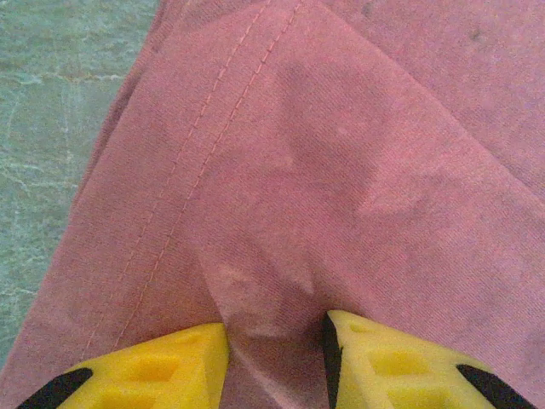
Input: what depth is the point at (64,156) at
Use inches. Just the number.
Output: 3.3
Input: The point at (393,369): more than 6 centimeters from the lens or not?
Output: yes
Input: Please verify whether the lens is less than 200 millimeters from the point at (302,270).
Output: yes
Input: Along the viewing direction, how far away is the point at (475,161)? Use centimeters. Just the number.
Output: 9.0
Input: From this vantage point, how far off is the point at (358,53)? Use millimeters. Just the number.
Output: 83
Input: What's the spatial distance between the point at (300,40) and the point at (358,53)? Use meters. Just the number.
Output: 0.015
